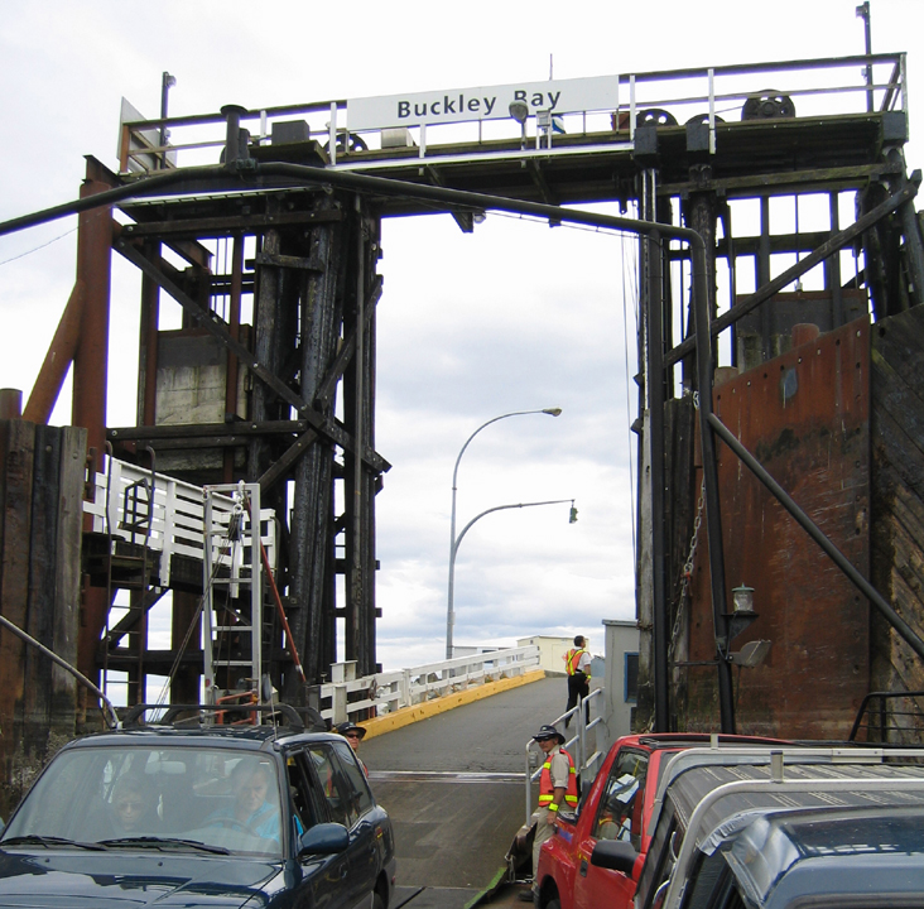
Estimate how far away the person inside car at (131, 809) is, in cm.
596.1
